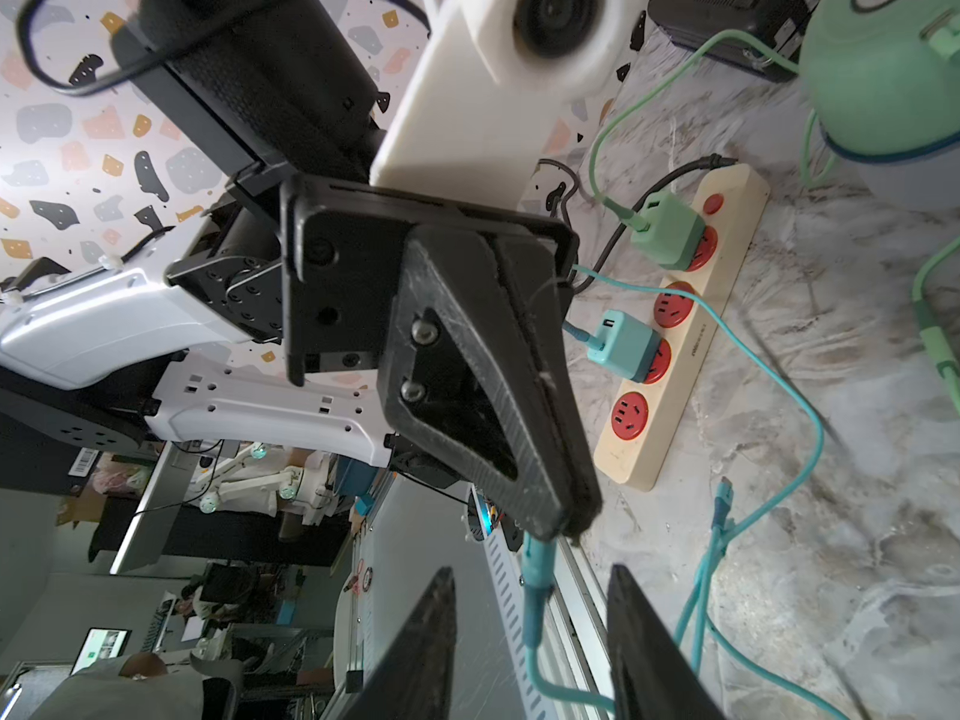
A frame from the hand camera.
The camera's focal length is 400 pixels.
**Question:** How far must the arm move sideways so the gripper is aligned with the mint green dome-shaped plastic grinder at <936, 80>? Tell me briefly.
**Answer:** Approximately 6.3 in right.

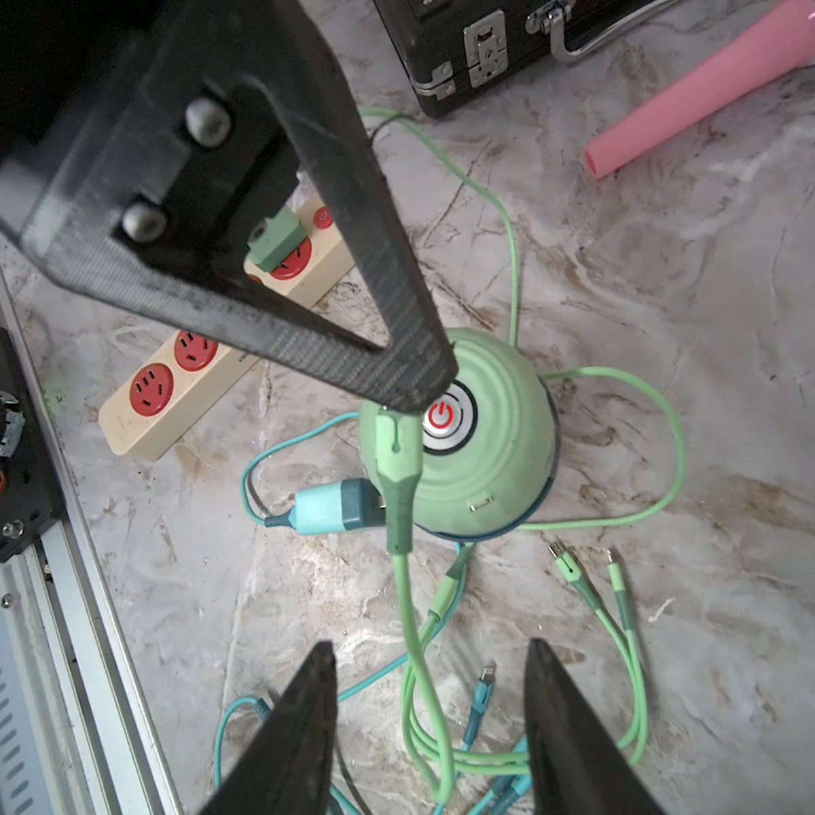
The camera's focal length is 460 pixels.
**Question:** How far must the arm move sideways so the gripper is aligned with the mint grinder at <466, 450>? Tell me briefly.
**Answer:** Approximately 0.5 in right.

